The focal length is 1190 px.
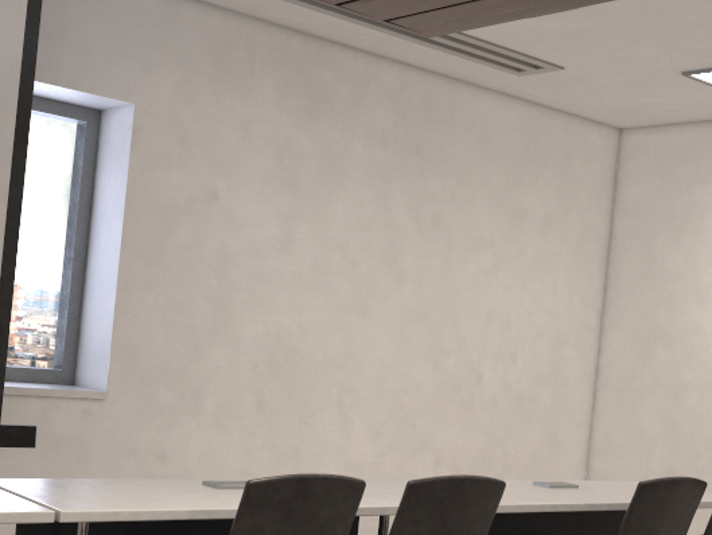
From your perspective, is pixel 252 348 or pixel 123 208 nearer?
pixel 123 208

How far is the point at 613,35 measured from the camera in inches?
234

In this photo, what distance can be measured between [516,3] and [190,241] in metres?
2.70

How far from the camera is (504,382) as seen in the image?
7.58 m

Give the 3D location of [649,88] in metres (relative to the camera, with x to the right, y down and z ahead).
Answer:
(1.71, -1.05, 6.95)

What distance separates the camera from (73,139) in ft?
20.7

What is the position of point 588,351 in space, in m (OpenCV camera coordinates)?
(1.59, 0.57, 8.06)

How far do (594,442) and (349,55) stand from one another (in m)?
3.15

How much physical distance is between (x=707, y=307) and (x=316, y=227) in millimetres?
2595

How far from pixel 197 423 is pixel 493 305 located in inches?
86.0

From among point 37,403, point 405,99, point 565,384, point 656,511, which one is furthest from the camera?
point 565,384

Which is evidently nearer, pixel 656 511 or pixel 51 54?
pixel 656 511

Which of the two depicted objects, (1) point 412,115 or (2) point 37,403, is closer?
(2) point 37,403

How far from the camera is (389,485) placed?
425cm

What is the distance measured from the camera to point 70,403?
5.85 metres

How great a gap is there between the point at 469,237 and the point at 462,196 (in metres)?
0.26

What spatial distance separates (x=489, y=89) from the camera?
7.47 m

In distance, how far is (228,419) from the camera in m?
6.37

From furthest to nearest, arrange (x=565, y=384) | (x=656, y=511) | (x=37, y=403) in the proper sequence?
(x=565, y=384), (x=37, y=403), (x=656, y=511)

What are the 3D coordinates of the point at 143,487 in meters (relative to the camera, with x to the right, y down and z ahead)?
(-0.64, 0.67, 3.65)

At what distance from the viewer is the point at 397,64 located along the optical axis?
703 centimetres

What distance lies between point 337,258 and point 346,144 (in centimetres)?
64

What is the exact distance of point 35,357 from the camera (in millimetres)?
6189
